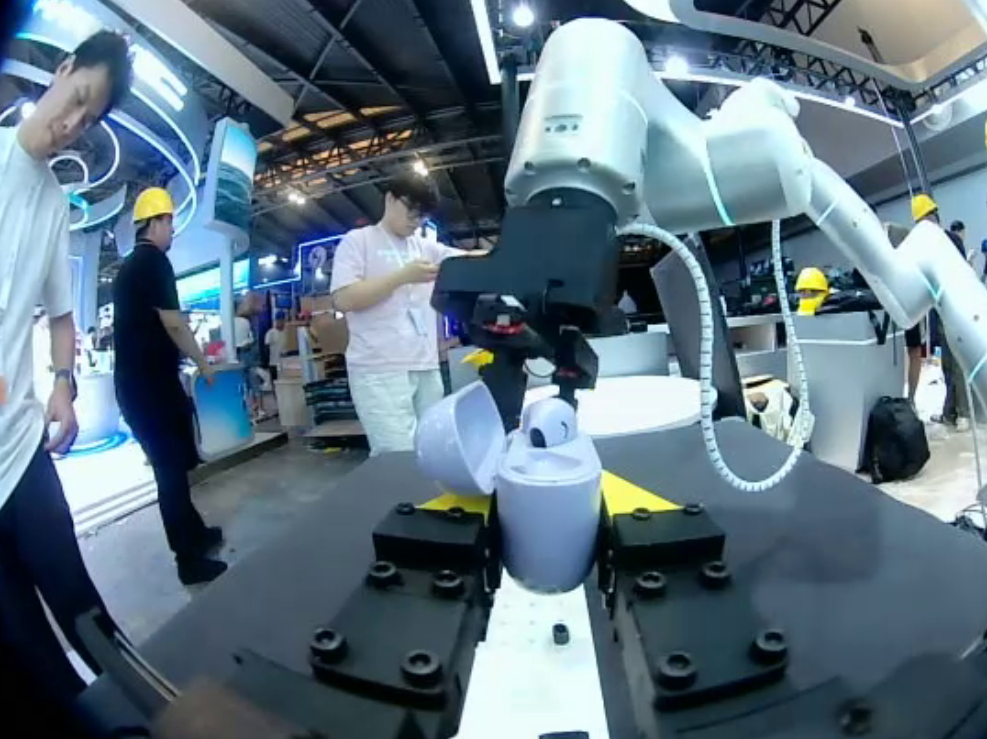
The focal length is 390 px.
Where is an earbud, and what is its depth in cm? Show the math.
Position in the image: (549, 420)
Endpoints: (521, 422), (576, 422)
Span in the image = 576 - 521 = 55 px
Physical span ≈ 1.4 cm
Depth = focal length · physical span / span in the image = 390 · 1.4 / 55 = 9.9 cm
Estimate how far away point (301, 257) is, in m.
5.330
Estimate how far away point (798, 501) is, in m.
0.314
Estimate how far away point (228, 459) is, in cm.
210.3
